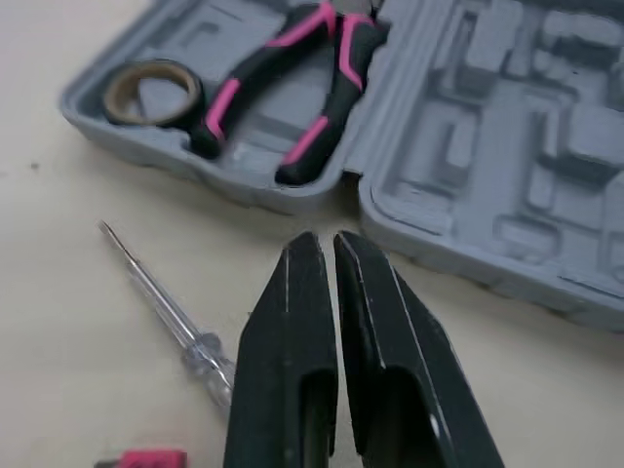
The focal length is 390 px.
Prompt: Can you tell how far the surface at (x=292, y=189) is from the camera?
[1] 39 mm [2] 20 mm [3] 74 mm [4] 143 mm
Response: [4] 143 mm

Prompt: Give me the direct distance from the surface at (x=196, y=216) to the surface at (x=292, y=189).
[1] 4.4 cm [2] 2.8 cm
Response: [1] 4.4 cm

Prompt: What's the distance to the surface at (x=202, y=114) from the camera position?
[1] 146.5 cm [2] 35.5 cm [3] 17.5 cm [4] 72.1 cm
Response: [3] 17.5 cm

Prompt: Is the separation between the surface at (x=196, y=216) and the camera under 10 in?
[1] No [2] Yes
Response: [2] Yes

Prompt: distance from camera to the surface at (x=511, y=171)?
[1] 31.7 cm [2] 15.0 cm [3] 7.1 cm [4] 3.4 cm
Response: [2] 15.0 cm

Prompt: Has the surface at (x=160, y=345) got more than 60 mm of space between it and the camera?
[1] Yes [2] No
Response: [1] Yes

